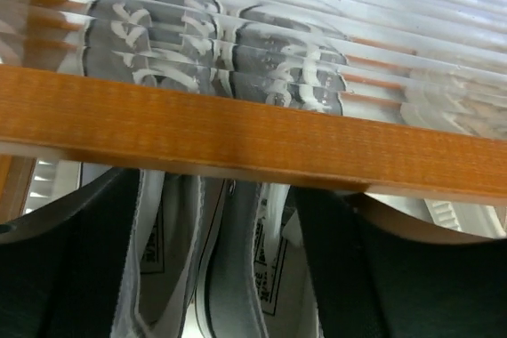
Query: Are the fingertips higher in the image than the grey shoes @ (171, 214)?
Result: Yes
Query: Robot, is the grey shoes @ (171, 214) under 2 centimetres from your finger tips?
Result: No
